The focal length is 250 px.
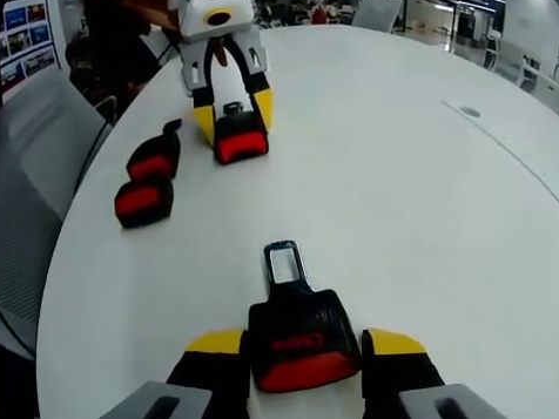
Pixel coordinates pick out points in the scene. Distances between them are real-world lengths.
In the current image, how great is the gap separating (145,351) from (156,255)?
0.251 ft

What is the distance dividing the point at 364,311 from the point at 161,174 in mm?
211

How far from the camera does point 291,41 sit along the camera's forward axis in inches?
31.56

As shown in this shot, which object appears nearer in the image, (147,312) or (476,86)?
(147,312)

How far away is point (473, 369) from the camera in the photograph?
87mm

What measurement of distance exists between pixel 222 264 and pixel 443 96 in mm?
472

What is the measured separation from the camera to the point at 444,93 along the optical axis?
37.6cm

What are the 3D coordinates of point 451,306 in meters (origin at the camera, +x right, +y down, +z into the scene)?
(0.107, 0.060, 0.119)

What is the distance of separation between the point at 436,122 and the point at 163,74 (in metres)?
0.87

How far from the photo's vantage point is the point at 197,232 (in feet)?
0.62

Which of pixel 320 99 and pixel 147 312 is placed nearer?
pixel 147 312

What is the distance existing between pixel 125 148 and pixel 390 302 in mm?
401

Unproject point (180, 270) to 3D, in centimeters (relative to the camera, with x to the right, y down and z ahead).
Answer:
(-7.2, 4.3, 16.5)

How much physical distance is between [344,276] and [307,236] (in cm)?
4.0

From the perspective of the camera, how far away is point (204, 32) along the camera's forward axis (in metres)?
0.20

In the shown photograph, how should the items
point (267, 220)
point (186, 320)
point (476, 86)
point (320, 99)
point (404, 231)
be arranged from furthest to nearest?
point (476, 86) → point (320, 99) → point (267, 220) → point (404, 231) → point (186, 320)

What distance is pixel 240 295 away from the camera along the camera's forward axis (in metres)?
0.15

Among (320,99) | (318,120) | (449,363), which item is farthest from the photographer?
(320,99)

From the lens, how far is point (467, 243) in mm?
149

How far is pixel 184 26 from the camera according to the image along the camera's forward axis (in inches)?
7.30

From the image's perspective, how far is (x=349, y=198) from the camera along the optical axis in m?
0.20

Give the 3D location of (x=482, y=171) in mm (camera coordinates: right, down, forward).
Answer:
(220, -46, 204)

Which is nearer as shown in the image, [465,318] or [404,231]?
[465,318]
